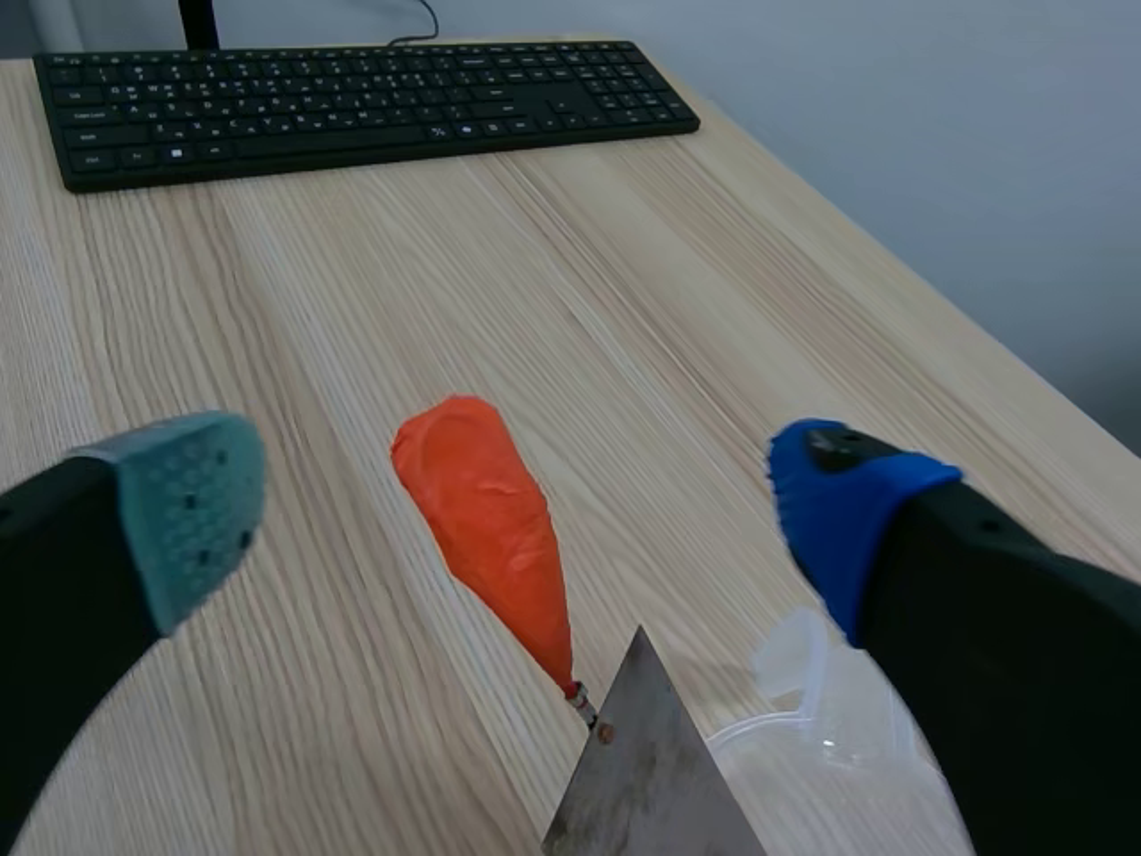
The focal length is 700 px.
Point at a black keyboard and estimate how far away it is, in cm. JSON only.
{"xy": [161, 116], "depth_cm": 37.7}
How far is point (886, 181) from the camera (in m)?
0.67
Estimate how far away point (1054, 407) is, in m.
0.41
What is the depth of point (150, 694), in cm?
21.7
